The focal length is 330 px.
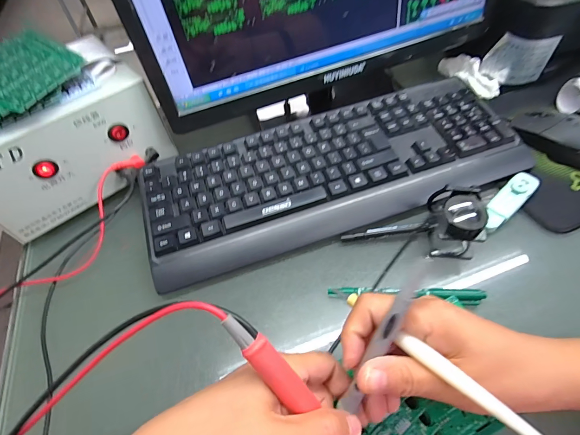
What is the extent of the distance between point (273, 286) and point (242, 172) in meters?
0.133

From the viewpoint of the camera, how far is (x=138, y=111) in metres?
0.363

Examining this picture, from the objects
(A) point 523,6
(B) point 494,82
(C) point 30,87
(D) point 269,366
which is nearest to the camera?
(D) point 269,366

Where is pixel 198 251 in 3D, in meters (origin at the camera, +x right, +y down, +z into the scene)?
(-0.092, 0.034, 0.328)

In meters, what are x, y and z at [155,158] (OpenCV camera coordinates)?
(-0.164, -0.072, 0.395)

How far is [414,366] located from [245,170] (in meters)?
0.260

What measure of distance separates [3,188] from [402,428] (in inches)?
16.21

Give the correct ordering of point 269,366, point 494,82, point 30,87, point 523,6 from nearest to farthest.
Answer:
point 269,366 < point 30,87 < point 523,6 < point 494,82

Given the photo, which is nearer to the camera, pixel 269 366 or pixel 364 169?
pixel 269 366

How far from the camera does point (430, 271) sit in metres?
0.327

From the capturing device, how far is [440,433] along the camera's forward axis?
224 millimetres

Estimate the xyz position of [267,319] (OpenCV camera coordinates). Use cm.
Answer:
(-2.1, 9.5, 30.2)

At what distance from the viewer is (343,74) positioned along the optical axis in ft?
1.332

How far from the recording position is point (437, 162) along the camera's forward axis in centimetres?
36.3

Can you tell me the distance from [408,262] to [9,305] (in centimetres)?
41.0

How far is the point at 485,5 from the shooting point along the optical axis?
1.371 ft

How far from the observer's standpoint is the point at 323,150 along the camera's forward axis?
0.377 meters

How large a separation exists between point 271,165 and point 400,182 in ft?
0.473

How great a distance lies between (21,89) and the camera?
12.01 inches

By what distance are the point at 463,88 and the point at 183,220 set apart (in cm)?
38.4

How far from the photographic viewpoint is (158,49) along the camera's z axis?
1.056ft

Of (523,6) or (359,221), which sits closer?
(359,221)

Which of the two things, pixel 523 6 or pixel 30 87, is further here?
pixel 523 6
